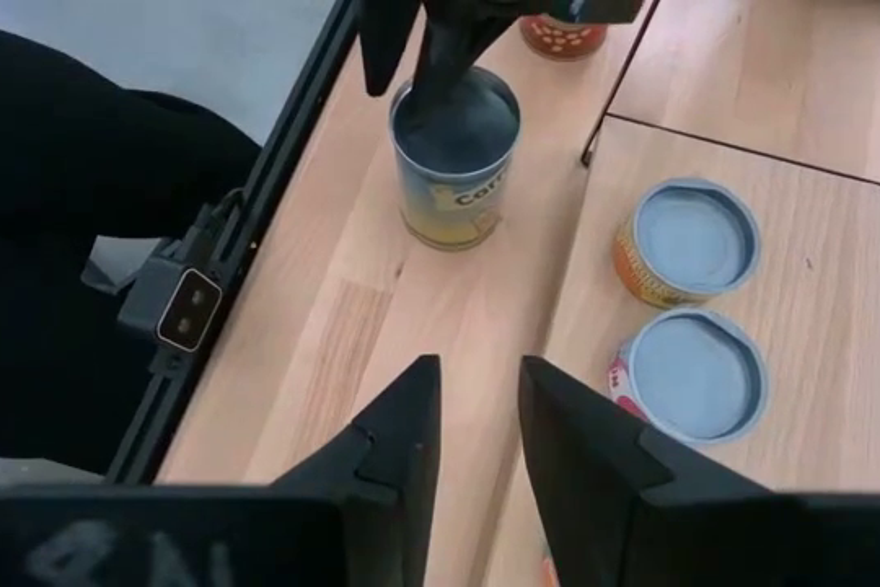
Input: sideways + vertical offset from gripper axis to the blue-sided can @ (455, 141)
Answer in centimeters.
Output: Left by 0.2 centimeters; up by 3.4 centimeters.
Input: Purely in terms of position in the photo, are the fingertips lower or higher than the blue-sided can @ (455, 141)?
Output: Lower.
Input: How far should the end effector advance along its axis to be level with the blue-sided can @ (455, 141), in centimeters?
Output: Approx. 17.8 centimeters.
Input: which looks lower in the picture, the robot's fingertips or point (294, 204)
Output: The robot's fingertips.
